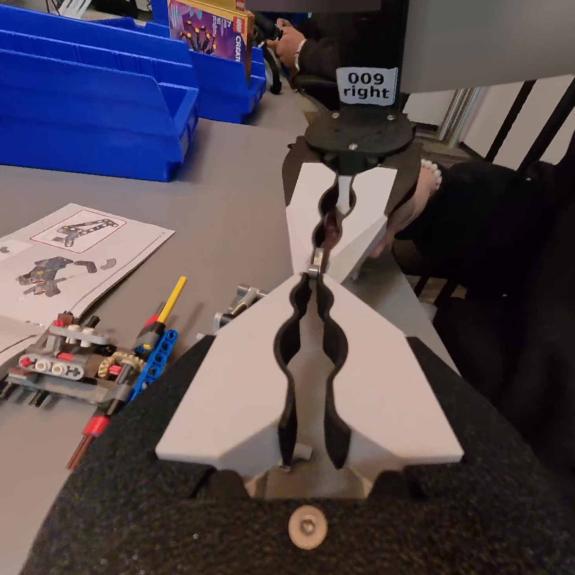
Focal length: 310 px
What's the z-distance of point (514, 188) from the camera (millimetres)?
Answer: 296 millimetres
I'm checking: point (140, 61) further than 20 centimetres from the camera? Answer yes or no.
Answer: yes
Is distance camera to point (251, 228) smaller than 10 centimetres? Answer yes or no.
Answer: no
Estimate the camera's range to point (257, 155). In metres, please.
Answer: 0.482 metres
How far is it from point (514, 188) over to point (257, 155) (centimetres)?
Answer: 33.5 centimetres
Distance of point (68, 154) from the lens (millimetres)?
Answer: 354 millimetres
